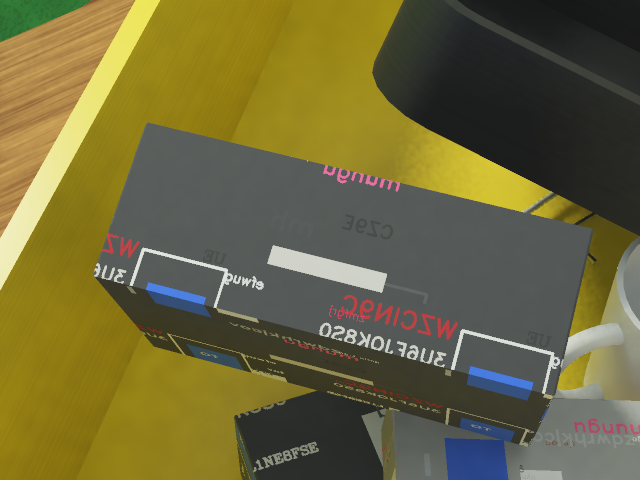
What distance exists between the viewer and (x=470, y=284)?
43.8 centimetres

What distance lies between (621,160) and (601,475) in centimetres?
13.0

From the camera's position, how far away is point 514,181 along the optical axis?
28.60 inches

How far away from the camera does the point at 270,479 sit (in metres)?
0.550

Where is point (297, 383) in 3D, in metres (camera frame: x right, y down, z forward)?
(-0.009, 0.060, 0.536)

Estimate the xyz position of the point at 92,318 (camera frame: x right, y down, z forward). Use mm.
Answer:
(-104, 36, 584)

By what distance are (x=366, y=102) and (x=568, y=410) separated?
0.285 m

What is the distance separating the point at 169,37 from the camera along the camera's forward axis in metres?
0.598

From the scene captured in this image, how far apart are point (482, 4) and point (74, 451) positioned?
305mm

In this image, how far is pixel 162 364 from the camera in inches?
25.71

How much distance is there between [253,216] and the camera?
1.482 ft

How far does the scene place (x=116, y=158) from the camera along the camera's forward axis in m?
0.566

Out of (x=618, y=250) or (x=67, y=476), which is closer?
(x=67, y=476)

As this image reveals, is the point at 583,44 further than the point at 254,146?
No

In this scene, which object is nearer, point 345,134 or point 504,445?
point 504,445

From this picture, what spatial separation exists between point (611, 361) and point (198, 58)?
25.4 cm

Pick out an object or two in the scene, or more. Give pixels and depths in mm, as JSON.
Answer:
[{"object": "mug", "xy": [617, 338], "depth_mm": 569}]

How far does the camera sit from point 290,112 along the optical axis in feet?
2.492
